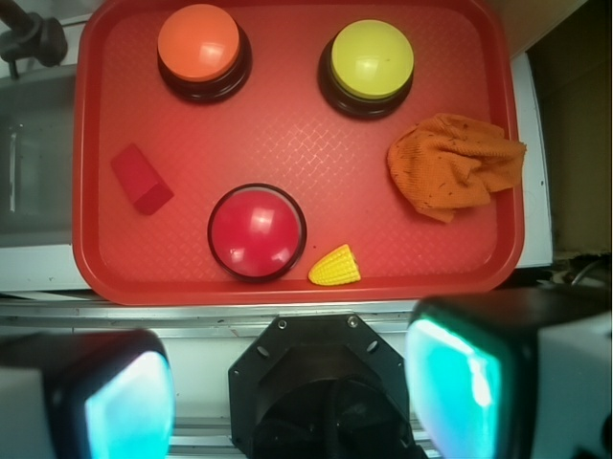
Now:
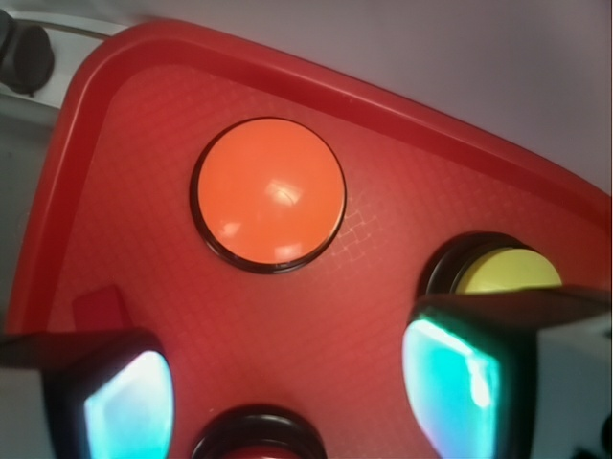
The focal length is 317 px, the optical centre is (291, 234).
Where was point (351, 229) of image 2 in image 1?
[263, 64]
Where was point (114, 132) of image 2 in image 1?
[110, 61]
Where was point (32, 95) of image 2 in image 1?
[59, 64]
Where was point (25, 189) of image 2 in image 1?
[68, 114]
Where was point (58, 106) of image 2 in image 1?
[76, 61]
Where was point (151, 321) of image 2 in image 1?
[160, 156]
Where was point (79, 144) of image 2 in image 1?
[93, 71]
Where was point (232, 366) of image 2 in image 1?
[216, 168]
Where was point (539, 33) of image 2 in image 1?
out of view
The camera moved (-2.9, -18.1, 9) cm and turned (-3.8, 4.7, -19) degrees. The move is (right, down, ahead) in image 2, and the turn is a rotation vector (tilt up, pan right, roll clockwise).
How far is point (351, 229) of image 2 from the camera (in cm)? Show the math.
Same point in image 1: (263, 64)
Lens distortion: small
Without the rotation = (263, 64) rotated by (3.8, -4.7, 19) degrees = (299, 31)
Shift in y = 31 - 229 = -198 px
Pixels from centre = 31 - 234 = -203 px
Depth = (focal length * move down - pixels from centre * move ahead) / shift = (317 * (-18.1) - (-203) * 9) / (-198) = (-5737.7 - (-1827)) / (-198) = -3910.7 / (-198) = 19.8 cm
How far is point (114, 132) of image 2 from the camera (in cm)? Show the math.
Same point in image 1: (110, 61)
Lens distortion: too large to triangulate
Estimated depth: about 17.7 cm
